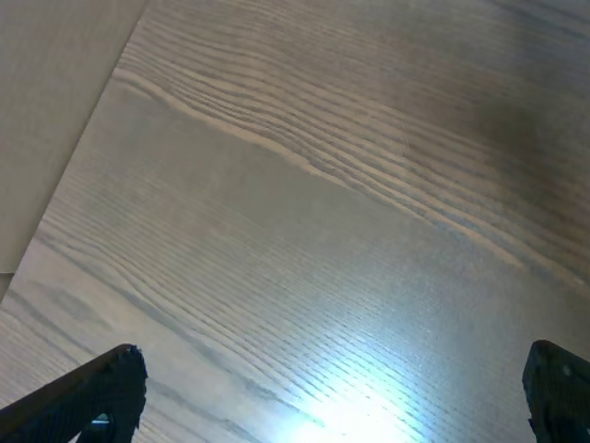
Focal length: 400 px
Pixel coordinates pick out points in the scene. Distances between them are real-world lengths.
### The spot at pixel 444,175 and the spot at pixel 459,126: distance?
4.4 centimeters

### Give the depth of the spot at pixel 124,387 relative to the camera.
9.0 centimeters

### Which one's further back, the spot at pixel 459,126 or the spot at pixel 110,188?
The spot at pixel 110,188

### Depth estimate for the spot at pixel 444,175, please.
32.7 centimeters

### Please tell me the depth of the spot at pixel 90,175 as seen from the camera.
43.7 centimeters

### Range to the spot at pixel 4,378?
43.7 centimeters

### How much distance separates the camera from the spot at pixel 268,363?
35.3 centimeters

